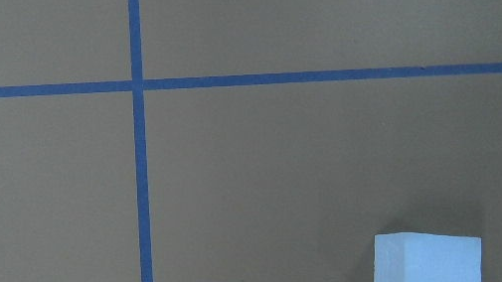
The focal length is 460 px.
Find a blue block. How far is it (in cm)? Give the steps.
Position in the image: (426, 272)
Edge pixels: (375, 270), (480, 277)
Size in the image = √((480 - 375)² + (277 - 270)²) = 105 px
Real size ≈ 7.9 cm
Depth = focal length × real size / size in the image = 460 × 7.9 / 105 = 34.6 cm
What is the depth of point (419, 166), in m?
0.42
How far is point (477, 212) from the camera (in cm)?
41.6
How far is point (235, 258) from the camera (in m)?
0.41
